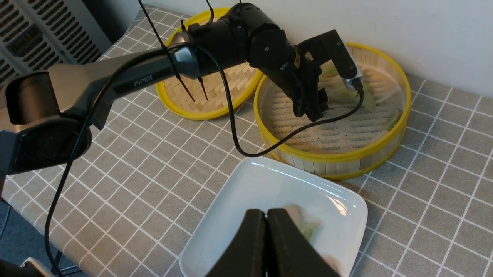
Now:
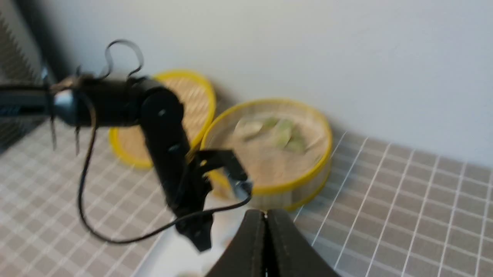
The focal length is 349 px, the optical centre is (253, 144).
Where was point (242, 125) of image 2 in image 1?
hidden
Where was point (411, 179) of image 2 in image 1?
out of view
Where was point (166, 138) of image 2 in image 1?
moved
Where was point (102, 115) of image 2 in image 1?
moved
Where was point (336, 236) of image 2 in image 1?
[410, 209]
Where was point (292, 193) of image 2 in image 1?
[360, 161]
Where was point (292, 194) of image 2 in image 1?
[360, 162]
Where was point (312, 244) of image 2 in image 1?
[382, 217]
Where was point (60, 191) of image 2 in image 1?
[113, 145]
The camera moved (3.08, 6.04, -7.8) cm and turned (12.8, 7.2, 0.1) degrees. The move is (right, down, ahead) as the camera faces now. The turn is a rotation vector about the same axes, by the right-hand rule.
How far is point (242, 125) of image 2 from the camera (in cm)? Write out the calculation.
Same point in image 1: hidden, so can't triangulate
Depth ~ 76.9 cm
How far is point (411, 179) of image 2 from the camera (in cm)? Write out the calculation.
Same point in image 1: out of view, so can't triangulate
Depth ~ 67.5 cm
